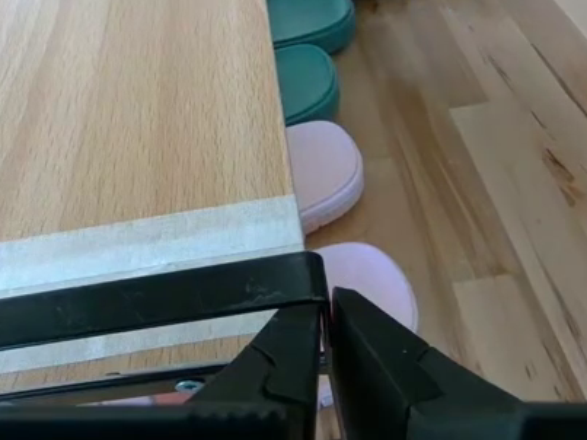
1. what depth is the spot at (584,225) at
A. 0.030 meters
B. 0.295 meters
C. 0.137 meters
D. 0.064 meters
B. 0.295 meters
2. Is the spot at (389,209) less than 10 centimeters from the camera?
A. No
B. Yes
A. No
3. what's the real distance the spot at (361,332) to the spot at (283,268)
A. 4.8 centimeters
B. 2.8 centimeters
B. 2.8 centimeters
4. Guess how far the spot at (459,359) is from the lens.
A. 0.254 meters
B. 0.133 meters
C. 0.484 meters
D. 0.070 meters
A. 0.254 meters
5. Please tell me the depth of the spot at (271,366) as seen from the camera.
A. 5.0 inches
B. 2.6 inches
B. 2.6 inches
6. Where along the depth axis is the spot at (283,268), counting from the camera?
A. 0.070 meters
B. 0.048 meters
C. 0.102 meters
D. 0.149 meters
C. 0.102 meters
